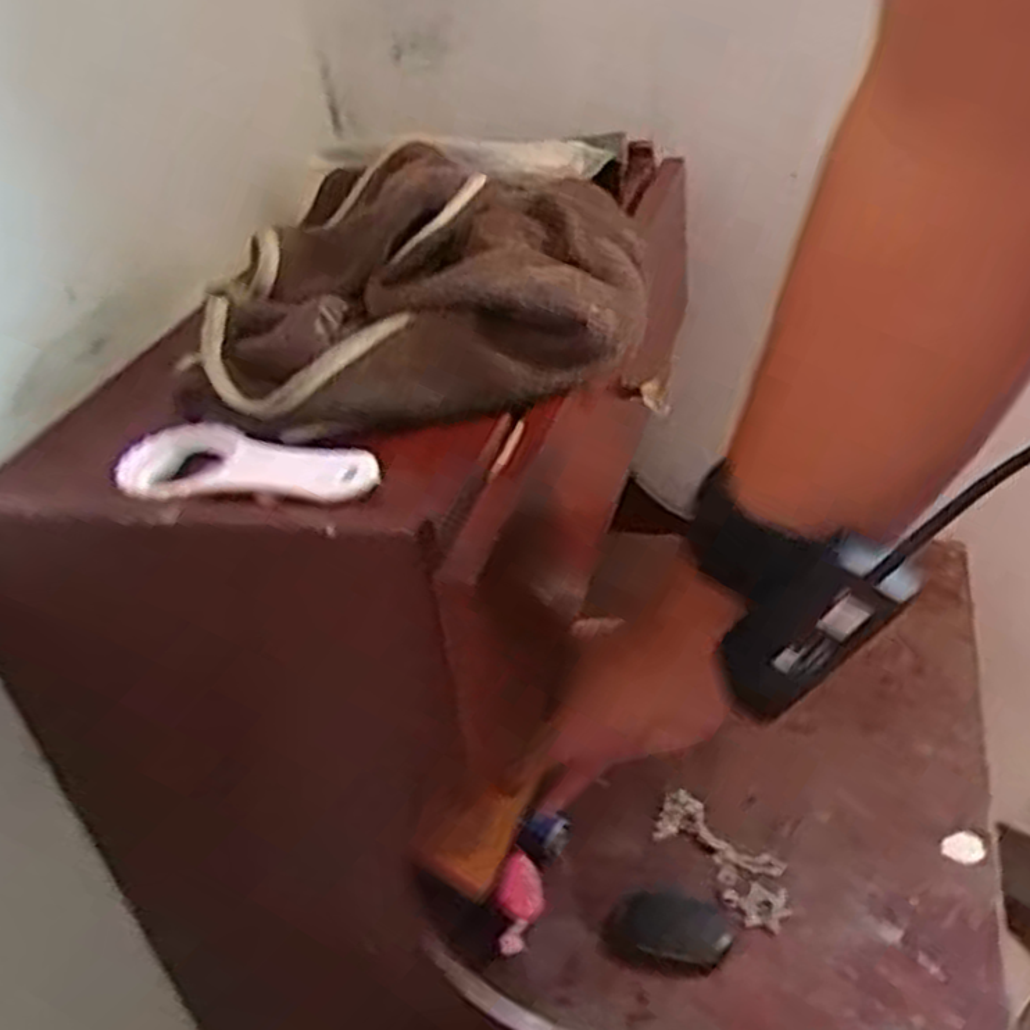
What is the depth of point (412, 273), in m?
0.401
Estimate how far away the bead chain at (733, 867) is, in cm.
54.6
